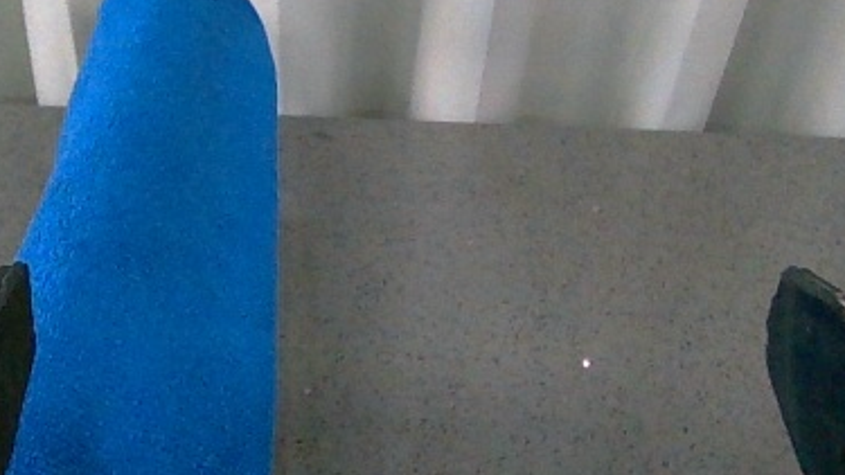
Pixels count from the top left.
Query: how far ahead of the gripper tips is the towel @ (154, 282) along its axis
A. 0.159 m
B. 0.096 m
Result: A
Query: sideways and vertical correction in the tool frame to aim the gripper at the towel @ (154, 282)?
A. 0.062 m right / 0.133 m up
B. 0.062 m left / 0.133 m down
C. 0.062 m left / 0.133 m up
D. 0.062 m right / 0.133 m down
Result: B
